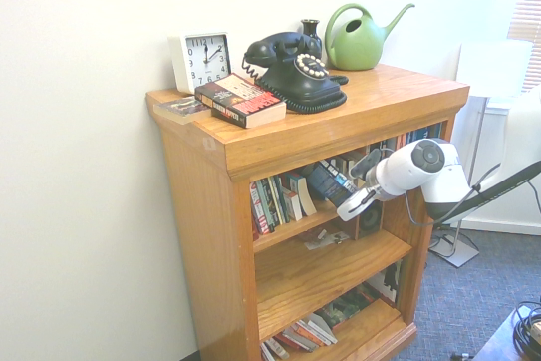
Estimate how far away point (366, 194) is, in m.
0.89
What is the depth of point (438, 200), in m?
0.82
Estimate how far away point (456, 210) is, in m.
0.80
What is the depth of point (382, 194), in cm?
86.8
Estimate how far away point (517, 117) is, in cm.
68.1
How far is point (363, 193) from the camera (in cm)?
88.7
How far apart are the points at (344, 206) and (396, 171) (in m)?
0.16
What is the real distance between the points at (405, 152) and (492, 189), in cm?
17.8
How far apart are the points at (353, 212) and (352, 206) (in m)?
0.01
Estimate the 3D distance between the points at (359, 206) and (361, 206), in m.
0.005
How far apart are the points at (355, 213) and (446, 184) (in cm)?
20.5
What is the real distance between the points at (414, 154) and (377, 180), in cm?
12.2
